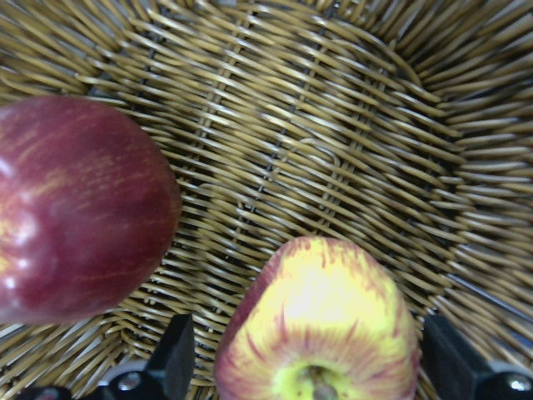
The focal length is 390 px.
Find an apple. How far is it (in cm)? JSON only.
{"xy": [321, 328], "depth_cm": 11.4}
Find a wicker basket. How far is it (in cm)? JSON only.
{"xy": [369, 124], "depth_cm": 17.1}
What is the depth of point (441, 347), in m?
0.120
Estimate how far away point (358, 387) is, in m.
0.118
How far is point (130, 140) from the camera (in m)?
0.128
